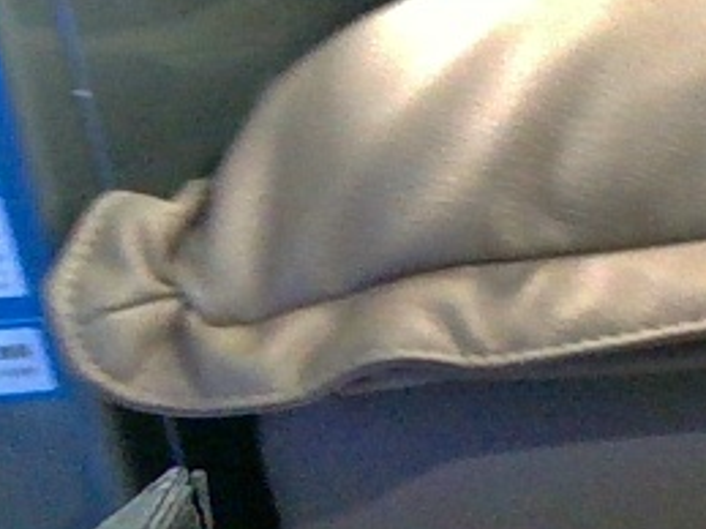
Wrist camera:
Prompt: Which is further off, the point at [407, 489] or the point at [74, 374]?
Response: I think the point at [407, 489].

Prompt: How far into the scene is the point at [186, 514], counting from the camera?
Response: Looks like 99 millimetres.

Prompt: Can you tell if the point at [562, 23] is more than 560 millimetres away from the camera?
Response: No.

